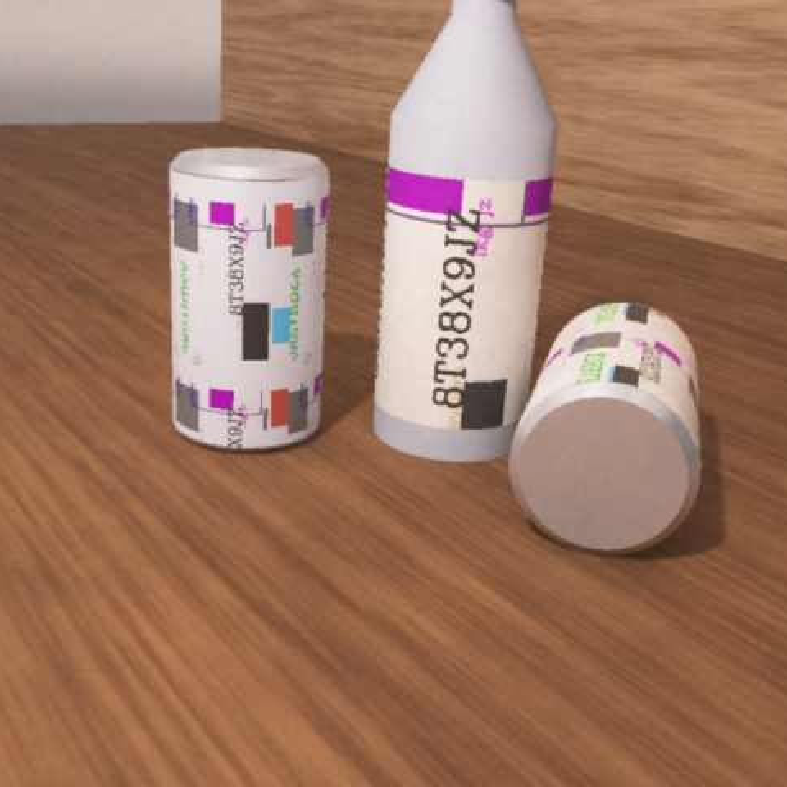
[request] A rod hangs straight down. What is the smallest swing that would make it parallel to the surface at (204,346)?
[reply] About 0°
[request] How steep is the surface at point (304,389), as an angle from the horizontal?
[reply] About 90°
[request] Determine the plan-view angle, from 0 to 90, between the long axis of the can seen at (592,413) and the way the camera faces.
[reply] About 14°
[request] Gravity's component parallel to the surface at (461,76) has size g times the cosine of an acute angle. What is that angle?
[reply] About 29°
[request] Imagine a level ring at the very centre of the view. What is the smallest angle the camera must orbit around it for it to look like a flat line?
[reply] About 20°
